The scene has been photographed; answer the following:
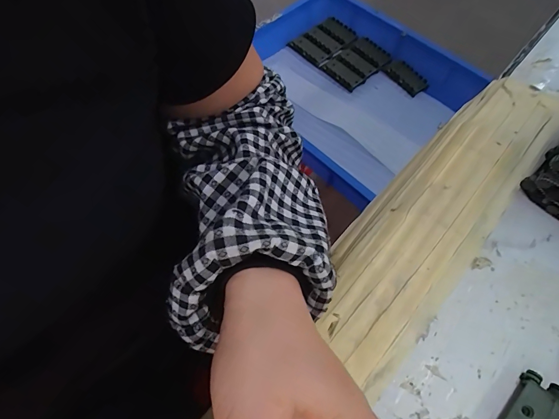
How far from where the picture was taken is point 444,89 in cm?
68.2

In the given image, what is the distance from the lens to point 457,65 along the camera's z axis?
2.080 feet

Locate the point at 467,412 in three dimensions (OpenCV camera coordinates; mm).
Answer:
(105, 113, 189)

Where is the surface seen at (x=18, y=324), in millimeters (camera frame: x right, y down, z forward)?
(-194, 86, 269)

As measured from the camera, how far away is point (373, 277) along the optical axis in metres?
0.220

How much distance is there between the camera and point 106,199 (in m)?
0.290

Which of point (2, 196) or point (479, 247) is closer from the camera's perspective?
point (479, 247)

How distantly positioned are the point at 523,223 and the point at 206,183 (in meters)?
0.219

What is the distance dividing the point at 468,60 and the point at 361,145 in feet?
0.828

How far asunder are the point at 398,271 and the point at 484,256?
0.217 ft

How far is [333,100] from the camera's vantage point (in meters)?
0.690

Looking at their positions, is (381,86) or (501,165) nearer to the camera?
(501,165)

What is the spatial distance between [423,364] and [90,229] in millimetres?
267

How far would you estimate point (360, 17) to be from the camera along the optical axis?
729 mm

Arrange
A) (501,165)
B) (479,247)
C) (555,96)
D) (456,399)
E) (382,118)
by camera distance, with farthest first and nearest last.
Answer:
(382,118)
(555,96)
(501,165)
(479,247)
(456,399)

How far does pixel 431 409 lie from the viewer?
19.0cm

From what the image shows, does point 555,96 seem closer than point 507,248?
No

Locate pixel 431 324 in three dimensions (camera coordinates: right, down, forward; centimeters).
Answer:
(9.5, 7.1, 21.1)

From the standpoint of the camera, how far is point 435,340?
0.680ft

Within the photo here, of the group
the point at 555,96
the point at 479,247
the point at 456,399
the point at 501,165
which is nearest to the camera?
the point at 456,399

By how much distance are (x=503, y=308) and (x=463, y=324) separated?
30mm

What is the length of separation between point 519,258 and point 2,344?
37.0 centimetres

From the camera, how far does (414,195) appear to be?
247mm
